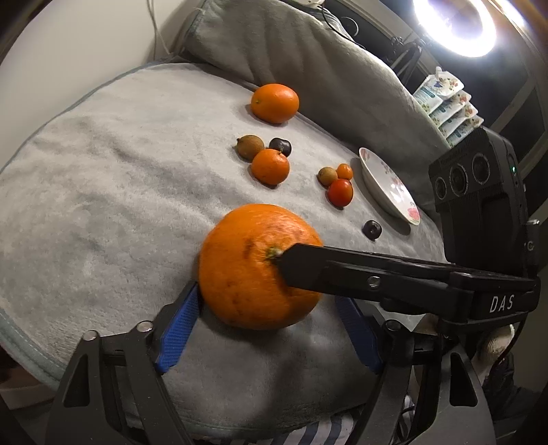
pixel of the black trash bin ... Not in this picture
measured distance the surface at (159, 334) to the surface at (254, 163) ... 16.4 cm
front-most of the floral plate, the surface at (228, 364) ... The surface at (228, 364)
depth of the grey towel near (102, 205) ... 10.2 cm
further back: the surface at (320, 401) or the red tomato near (339, 192) ... The red tomato near (339, 192)
distance camera to the small mandarin near (270, 166) ... 18.7 cm
